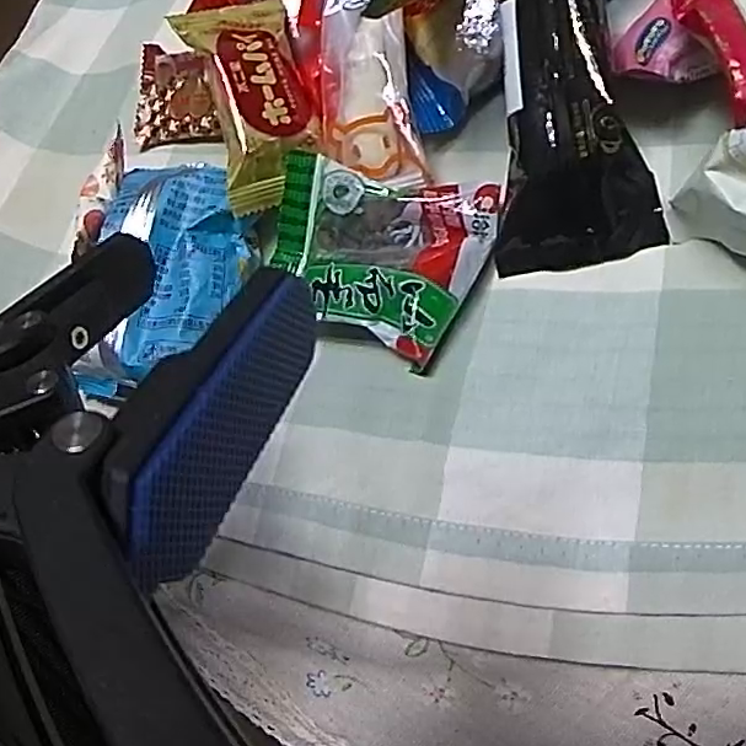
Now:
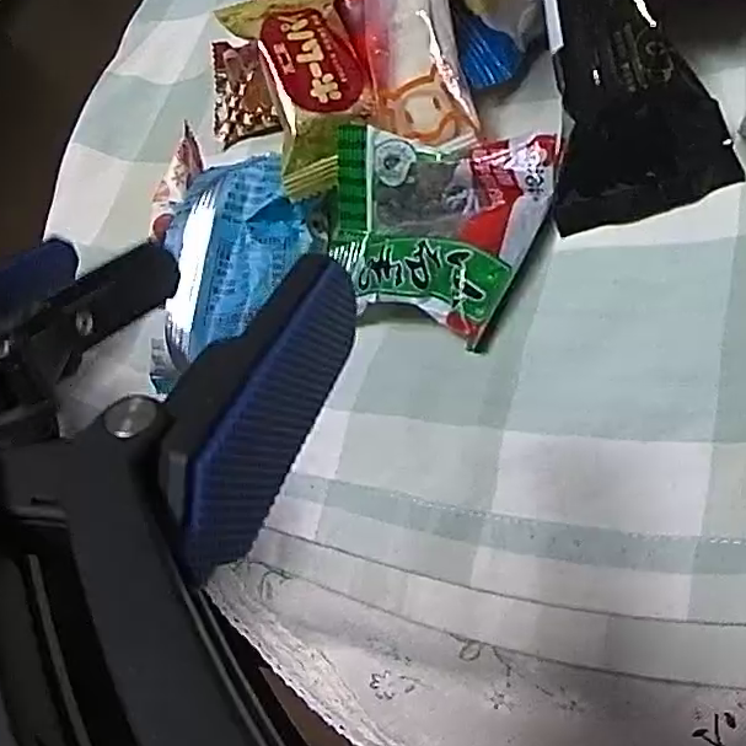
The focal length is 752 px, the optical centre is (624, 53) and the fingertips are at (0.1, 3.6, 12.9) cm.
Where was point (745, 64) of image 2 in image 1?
[672, 143]
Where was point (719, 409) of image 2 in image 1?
[647, 434]
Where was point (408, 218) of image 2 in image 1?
[349, 245]
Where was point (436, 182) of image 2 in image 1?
[383, 215]
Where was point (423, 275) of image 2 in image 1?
[375, 301]
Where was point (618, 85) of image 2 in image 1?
[571, 150]
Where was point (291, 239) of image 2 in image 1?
[230, 252]
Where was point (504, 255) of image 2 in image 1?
[452, 288]
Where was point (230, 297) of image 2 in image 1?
[166, 301]
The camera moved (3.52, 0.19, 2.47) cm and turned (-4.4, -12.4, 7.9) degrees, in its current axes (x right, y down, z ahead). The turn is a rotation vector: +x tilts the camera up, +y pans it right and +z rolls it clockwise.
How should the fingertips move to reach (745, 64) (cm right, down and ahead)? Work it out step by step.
In image 1: (672, 143)
Lens distortion: small
Corrected for the turn = (672, 143) rotated by (4.4, 12.4, -7.9) degrees = (848, 68)
Parallax in x = 848 - 745 = 103 px
Pixels from centre = 848 - 624 = 224 px
Depth = (focal length × move right - pixels from centre × move ahead) / parallax = (752 × 3.52 - 224 × 2.47) / 103 = (2647.04 - 553.28) / 103 = 2093.76 / 103 = 20.3 cm
Right of the camera = (x - centre x) × depth / focal length = (745 - 624) × 20.3 / 752 = 3.3 cm
Down from the camera = (y - centre y) × depth / focal length = (64 - 53) × 20.3 / 752 = 0.3 cm
From the fingertips = (right, down, depth) - fingertips = (3.3, 0.3, 20.3) - (0.1, 3.6, 12.9) = (3.2, -3.3, 7.4) cm
Would closing now pinch that exact spot? no
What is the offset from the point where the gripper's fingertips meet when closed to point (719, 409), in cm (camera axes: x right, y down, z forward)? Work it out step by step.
In image 1: (647, 434)
Lens distortion: significant, but it mostly cancels in the depth
Corrected for the turn = (647, 434) rotated by (4.4, 12.4, -7.9) degrees = (859, 359)
Parallax in x = 859 - 719 = 140 px
Pixels from centre = 859 - 624 = 235 px
Depth = (focal length × move right - pixels from centre × move ahead) / parallax = (752 × 3.52 - 235 × 2.47) / 140 = (2647.04 - 580.45) / 140 = 2066.59 / 140 = 14.8 cm
Right of the camera ≈ 2.0 cm
Down from the camera ≈ 7.7 cm
From the fingertips = (right, down, depth) - fingertips = (2.0, 7.7, 14.8) - (0.1, 3.6, 12.9) = (1.9, 4.1, 1.9) cm
Would closing now pinch that exact spot? no
